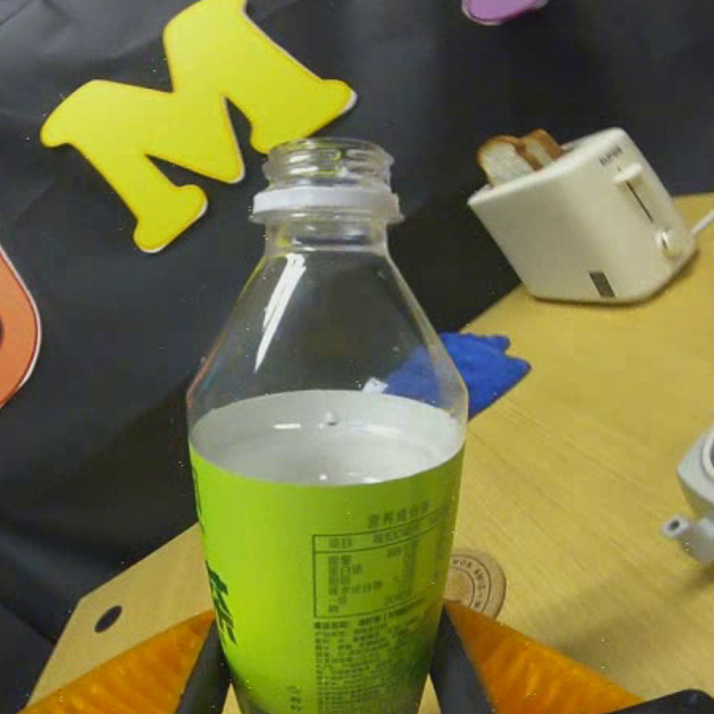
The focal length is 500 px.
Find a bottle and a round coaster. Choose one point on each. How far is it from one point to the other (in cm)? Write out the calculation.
Bottle: at (324, 397), depth ≈ 8.8 cm
Round coaster: at (472, 567), depth ≈ 28.5 cm
Offset in the image plane ≈ 15.0 cm
Depth offset = 28.5 − 8.8 = 19.7 cm
Distance = √(offset in the image plane² + depth offset²) = √(15.0² + 19.7²) = 24.8 cm
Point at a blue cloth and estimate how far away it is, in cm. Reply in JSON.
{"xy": [492, 368], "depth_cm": 47.7}
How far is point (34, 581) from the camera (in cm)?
67.6
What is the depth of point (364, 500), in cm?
8.5
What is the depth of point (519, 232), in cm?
44.5
